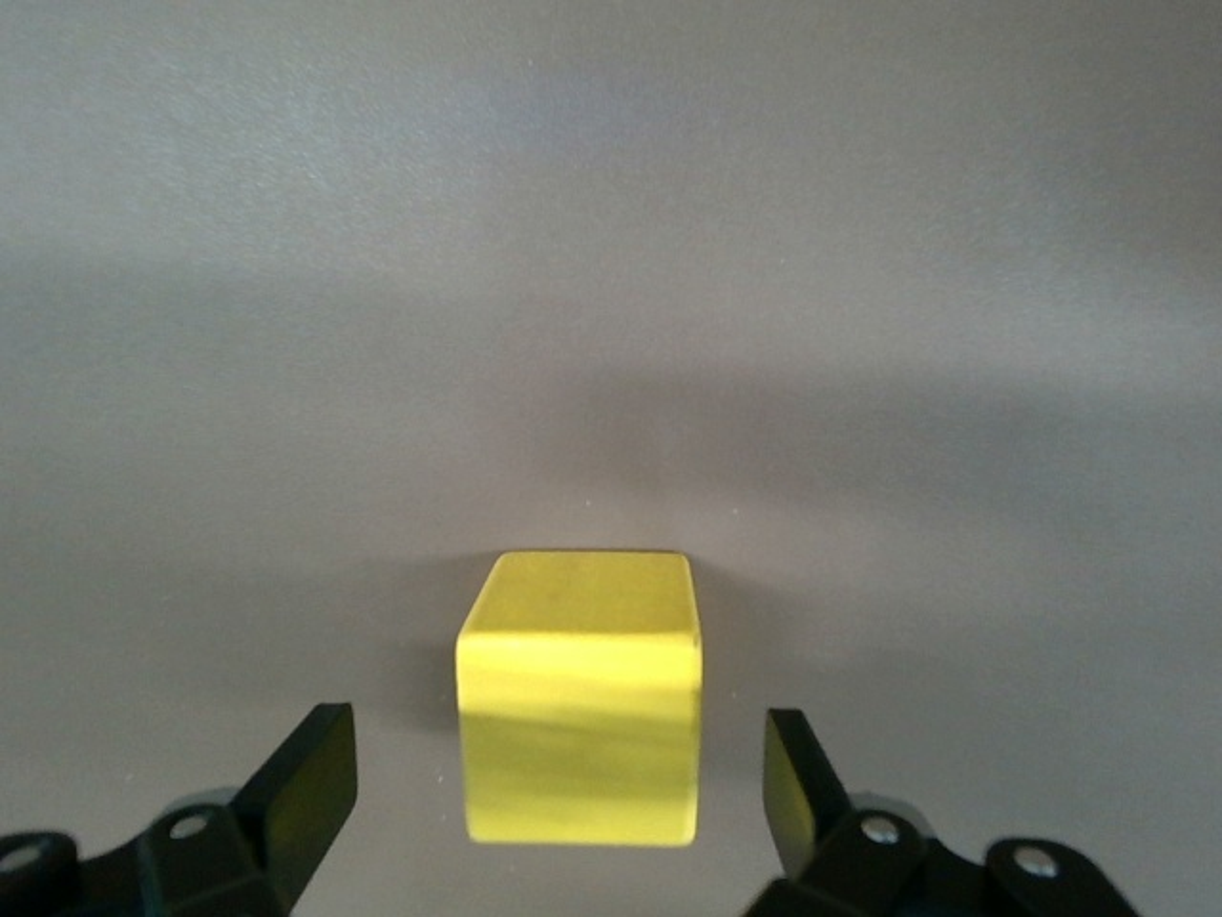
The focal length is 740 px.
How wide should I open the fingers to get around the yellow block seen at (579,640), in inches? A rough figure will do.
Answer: 2
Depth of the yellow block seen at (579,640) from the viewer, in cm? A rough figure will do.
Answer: 15
